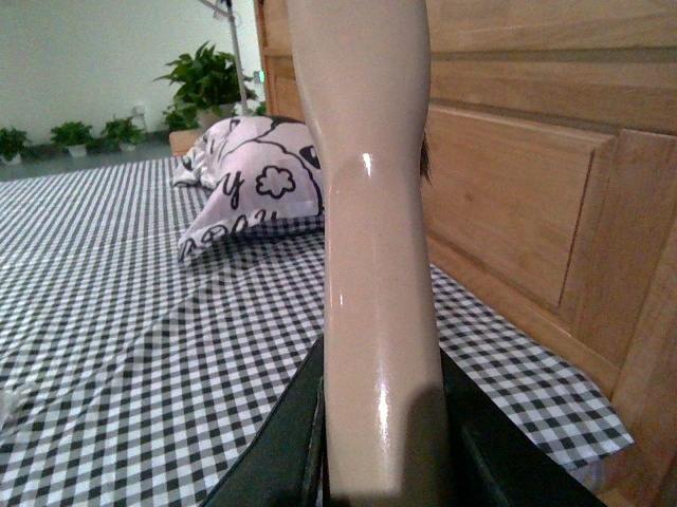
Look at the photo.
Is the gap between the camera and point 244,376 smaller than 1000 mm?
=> yes
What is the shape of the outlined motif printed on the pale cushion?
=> A flower
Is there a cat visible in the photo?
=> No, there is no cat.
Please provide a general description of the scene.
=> A long, smooth, pale object stands upright in the foreground, with dark gripper parts around its lower end. Behind it is a surface covered in black-and-white checked fabric, with a pale printed cushion resting on it. Wooden panelling rises on the right, and several potted green plants stand in the background.
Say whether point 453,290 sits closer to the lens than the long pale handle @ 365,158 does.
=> no
